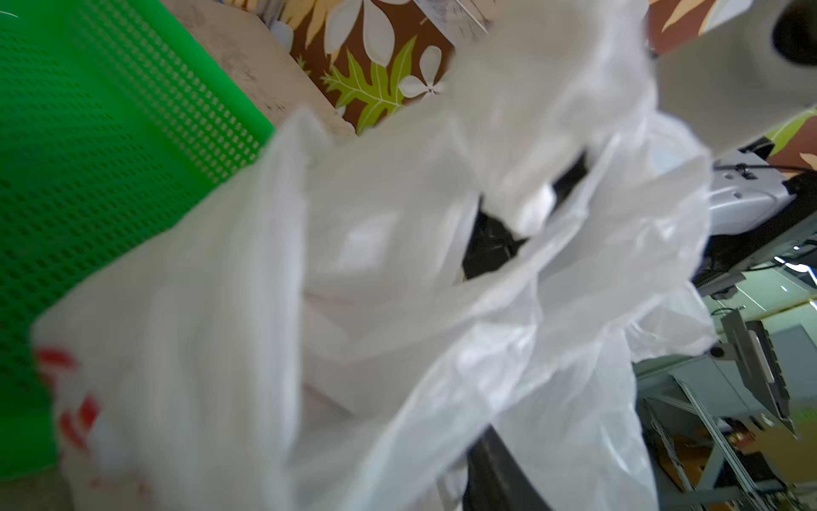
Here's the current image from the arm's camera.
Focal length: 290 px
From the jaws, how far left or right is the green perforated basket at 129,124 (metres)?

0.275 m to the left, approximately.

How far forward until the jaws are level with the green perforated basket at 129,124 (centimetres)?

Approx. 24.4 cm.

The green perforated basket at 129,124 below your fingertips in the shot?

No.

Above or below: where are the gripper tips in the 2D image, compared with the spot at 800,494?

In the 2D image, the gripper tips are above the spot at 800,494.

